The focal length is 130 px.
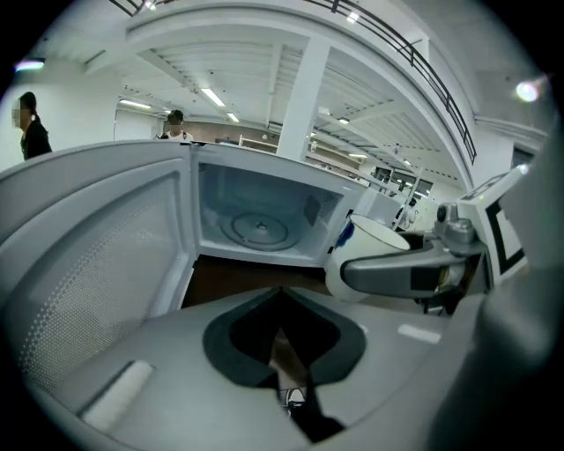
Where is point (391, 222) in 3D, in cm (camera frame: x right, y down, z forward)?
(25.0, -0.8, 24.9)

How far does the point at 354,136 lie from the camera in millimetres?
1284

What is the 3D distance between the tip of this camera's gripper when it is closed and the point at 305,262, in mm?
214

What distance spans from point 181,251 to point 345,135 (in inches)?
75.61

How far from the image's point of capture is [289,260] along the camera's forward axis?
1.002 feet

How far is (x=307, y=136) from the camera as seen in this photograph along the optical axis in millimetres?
1077

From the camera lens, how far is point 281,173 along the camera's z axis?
20.8cm

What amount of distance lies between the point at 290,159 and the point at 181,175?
0.163 metres

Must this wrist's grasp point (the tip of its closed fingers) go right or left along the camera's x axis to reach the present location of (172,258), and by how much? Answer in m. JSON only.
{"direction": "left", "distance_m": 0.179}

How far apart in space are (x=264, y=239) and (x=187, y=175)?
0.222 metres

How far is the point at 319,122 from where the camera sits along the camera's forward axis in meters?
1.256

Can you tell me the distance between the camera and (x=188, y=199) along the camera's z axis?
0.188m

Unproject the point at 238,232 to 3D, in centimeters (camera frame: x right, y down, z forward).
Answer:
(-10.7, 1.6, 32.9)

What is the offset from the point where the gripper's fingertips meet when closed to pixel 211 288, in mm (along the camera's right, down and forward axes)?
(-137, 65, 112)

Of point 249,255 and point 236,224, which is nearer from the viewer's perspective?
point 249,255

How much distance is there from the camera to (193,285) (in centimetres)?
21.2

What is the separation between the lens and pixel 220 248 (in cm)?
26.6

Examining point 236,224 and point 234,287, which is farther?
point 236,224

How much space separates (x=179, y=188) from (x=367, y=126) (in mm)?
4155

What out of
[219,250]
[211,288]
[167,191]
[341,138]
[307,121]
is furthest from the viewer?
[341,138]

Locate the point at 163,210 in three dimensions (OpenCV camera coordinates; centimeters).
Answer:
(-14.9, -2.0, 13.7)

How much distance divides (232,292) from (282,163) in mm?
246

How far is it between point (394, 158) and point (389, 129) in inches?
71.38

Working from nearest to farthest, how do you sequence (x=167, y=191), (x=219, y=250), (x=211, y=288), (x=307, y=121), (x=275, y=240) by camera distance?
(x=167, y=191) < (x=211, y=288) < (x=219, y=250) < (x=275, y=240) < (x=307, y=121)

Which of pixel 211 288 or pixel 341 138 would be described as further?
pixel 341 138

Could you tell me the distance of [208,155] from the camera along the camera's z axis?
0.589ft

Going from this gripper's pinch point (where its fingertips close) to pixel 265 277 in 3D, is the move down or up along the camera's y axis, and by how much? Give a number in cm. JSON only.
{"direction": "down", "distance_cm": 6.0}
